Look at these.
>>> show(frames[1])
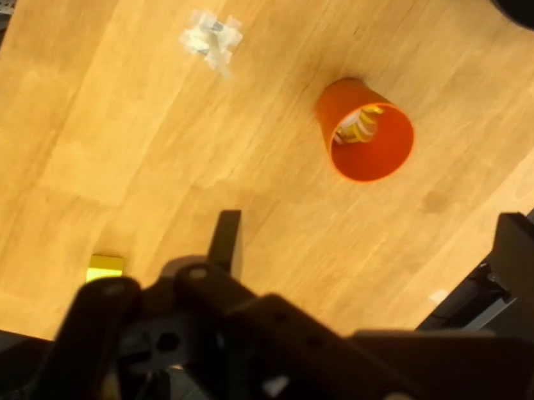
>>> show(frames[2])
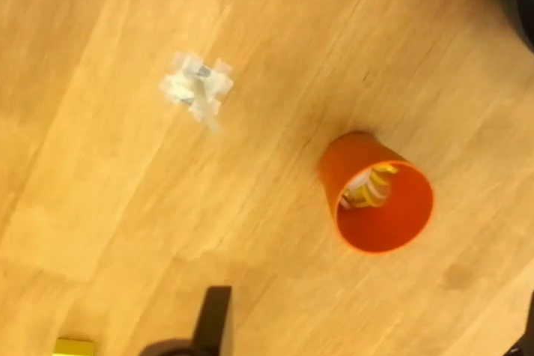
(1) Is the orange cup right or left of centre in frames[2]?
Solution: right
